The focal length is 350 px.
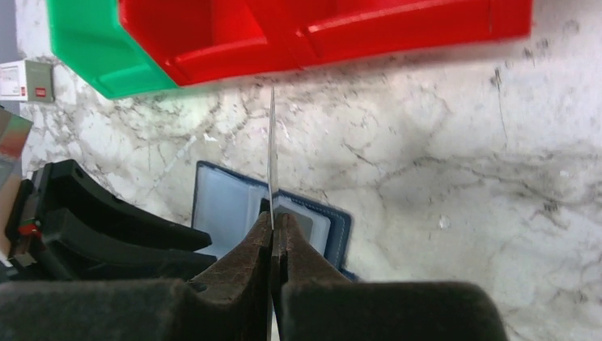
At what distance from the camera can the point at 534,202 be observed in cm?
18.1

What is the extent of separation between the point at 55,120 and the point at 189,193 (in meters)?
0.32

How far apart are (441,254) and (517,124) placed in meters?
0.08

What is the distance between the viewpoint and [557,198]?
0.17m

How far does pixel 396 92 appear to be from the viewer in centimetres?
21.7

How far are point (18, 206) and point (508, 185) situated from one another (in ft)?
0.88

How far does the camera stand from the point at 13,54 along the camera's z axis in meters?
0.59

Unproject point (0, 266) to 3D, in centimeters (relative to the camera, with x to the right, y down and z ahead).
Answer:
(-17.2, 5.5, 19.4)

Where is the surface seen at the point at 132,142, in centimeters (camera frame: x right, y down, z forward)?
(-19.1, -3.2, 39.3)

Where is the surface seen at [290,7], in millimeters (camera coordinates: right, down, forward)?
(-6, -85, 184)

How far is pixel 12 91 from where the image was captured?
498 mm

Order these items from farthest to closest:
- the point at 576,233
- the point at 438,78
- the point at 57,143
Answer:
the point at 57,143, the point at 438,78, the point at 576,233

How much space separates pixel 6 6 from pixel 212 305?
77.1cm

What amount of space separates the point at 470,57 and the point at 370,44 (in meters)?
0.06

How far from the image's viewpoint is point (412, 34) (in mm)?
177

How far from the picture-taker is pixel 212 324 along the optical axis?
42 millimetres

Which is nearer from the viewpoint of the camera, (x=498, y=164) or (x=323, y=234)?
(x=498, y=164)

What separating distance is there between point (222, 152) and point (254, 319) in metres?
0.26

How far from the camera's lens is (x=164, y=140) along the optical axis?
0.36 m

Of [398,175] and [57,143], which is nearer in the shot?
[398,175]

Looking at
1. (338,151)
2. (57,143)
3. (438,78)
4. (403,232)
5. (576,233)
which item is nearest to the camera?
(576,233)

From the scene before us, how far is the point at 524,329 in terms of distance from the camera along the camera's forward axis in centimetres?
18.8
